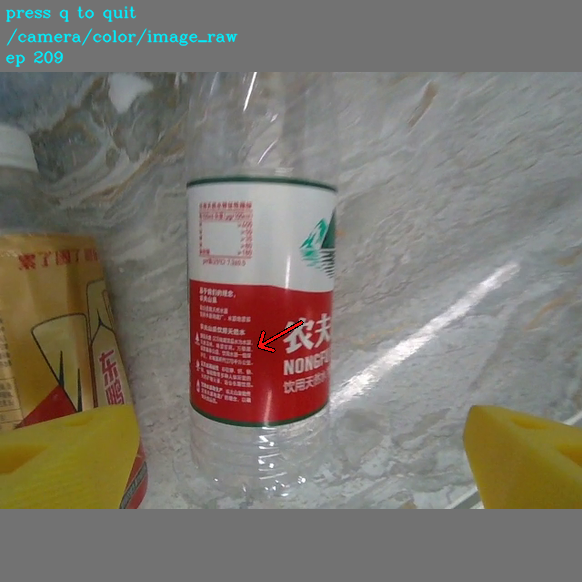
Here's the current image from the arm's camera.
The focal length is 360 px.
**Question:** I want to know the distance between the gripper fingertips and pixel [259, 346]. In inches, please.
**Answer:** about 1.6 inches

